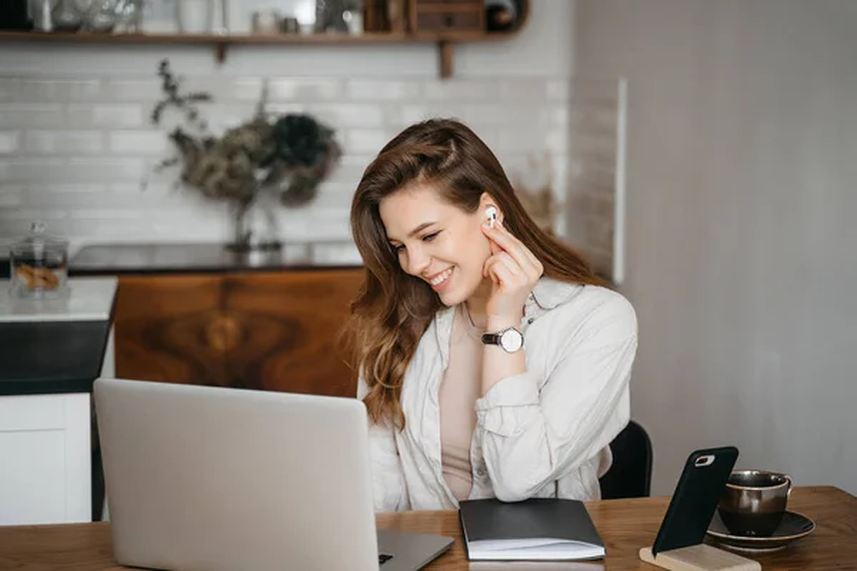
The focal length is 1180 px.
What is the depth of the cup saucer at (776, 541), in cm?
169.0
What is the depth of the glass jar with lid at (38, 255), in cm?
323.0
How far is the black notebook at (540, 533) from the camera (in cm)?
170.1
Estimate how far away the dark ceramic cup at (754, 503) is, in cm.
168.9
